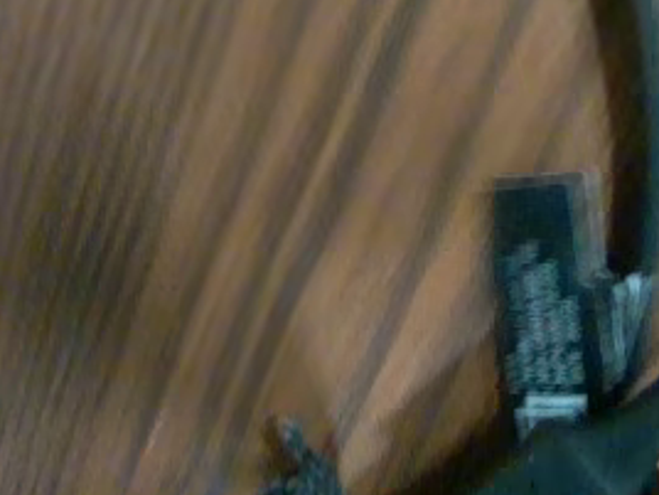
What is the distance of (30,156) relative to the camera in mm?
99

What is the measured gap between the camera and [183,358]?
102 mm

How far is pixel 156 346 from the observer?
4.02 inches

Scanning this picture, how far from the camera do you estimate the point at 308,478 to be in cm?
8.9

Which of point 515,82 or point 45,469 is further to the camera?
point 45,469

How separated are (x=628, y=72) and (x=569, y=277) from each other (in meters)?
0.023

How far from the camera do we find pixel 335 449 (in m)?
0.101

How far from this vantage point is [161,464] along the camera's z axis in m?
0.107

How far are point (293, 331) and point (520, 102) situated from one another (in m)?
0.038

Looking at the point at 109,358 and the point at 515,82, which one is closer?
the point at 515,82

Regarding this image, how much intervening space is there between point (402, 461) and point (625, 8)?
0.059 meters

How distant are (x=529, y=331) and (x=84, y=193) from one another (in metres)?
0.053

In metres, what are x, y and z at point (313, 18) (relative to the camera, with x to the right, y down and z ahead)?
(-0.001, -0.024, 0.087)

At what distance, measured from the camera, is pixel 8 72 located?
0.096 metres

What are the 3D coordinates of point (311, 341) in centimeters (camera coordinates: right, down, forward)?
(-0.2, 1.1, 9.8)

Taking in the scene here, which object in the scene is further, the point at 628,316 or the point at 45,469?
the point at 45,469

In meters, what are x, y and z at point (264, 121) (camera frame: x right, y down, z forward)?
(-0.007, -0.014, 0.091)

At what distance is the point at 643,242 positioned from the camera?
8.5cm

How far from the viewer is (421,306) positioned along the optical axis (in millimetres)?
93

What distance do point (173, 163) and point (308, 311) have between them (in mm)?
23
